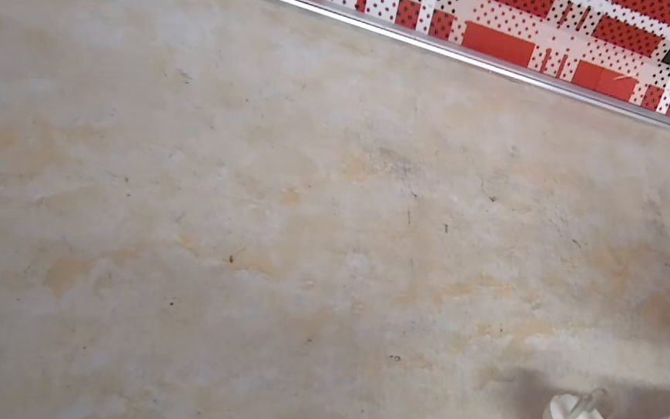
<question>Depth estimate for pixel [584, 210], please. (Unit: cm)</question>
<answer>36.8 cm</answer>
<question>What's the depth to pixel [468, 98]? (Unit: cm)</question>
<answer>41.8 cm</answer>
<question>What's the front-to-back distance from pixel [17, 172] to pixel [353, 69], relative to the camera? (Unit: cm)</question>
<answer>9.4 cm</answer>
<question>What's the camera depth reading for pixel [435, 7]? (Unit: cm)</question>
<answer>48.4 cm</answer>
<question>Is pixel [417, 406] further back in the scene than pixel [197, 169]? (yes/no)</question>
<answer>no</answer>
